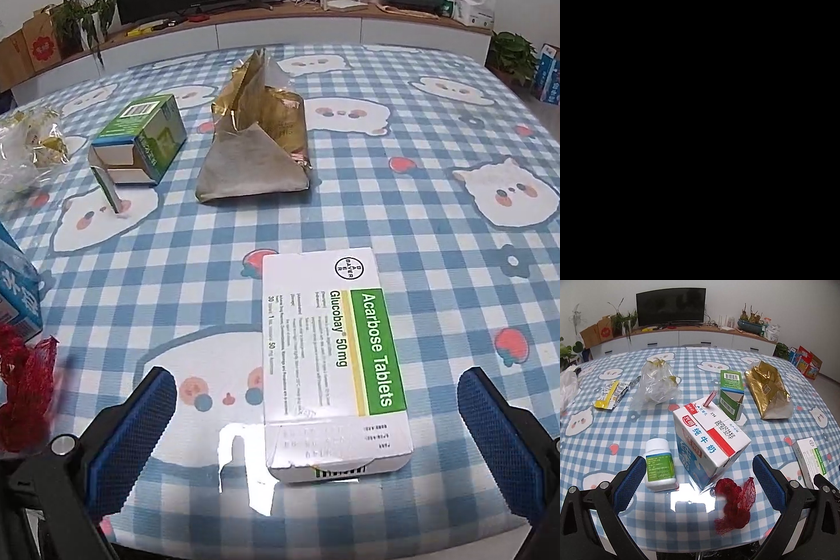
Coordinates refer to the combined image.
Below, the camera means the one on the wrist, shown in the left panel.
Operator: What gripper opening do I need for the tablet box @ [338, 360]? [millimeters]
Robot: I'd put it at 59 millimeters.
